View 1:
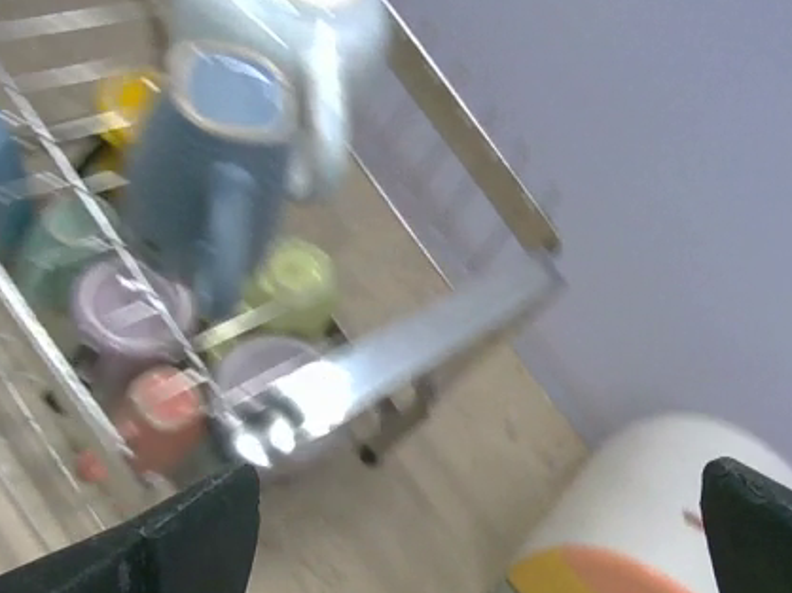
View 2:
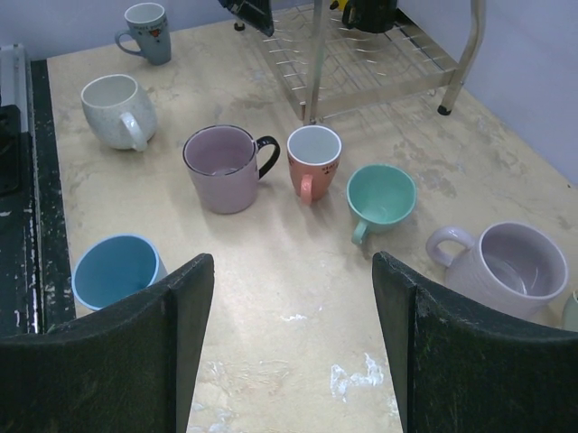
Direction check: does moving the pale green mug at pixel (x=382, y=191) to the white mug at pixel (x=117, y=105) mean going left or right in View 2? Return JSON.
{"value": "left"}
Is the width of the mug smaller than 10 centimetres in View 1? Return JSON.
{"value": true}
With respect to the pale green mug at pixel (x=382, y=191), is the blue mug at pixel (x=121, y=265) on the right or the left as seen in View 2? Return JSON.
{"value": "left"}
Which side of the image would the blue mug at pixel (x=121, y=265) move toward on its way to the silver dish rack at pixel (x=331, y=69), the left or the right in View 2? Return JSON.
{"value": "right"}
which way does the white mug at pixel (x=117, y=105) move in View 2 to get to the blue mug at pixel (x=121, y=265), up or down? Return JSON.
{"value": "down"}
